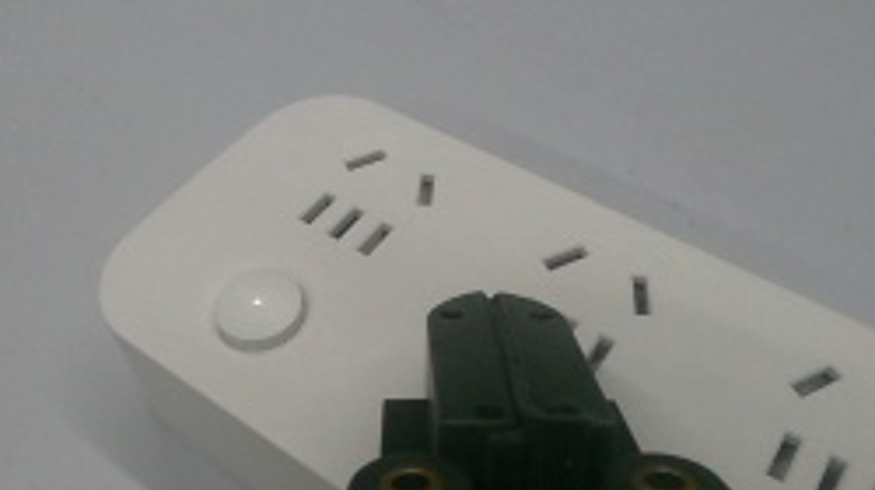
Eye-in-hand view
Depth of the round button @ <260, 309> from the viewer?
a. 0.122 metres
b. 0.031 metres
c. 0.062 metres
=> a. 0.122 metres
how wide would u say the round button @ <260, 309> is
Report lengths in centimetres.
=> 1.5 centimetres.
